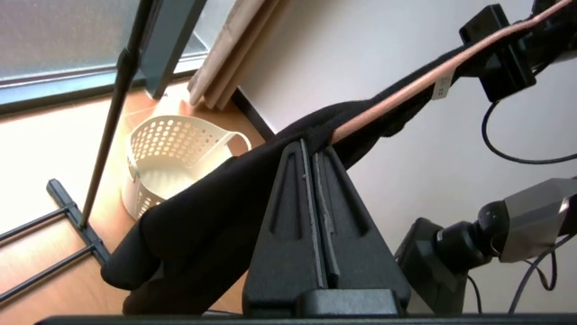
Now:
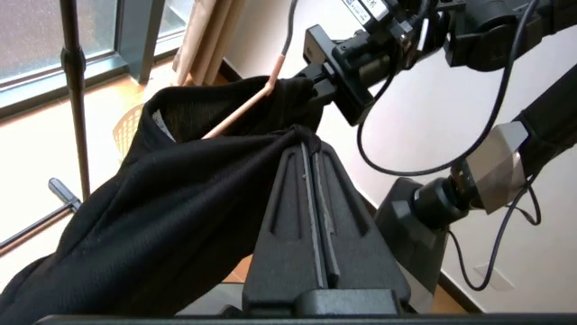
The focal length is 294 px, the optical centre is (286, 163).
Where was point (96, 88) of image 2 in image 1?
[106, 98]
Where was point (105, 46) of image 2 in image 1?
hidden
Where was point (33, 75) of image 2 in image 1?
[54, 75]
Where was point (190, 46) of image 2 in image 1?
[210, 69]
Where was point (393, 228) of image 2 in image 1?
[417, 267]
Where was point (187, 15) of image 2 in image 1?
[211, 41]
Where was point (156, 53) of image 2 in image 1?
[175, 71]
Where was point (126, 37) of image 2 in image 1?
[150, 52]
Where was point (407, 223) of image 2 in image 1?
[430, 263]
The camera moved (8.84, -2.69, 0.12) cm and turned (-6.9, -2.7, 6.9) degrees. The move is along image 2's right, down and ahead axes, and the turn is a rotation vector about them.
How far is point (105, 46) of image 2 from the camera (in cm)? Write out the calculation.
Match in image 1: hidden, so can't triangulate
Estimated depth ≈ 134.5 cm
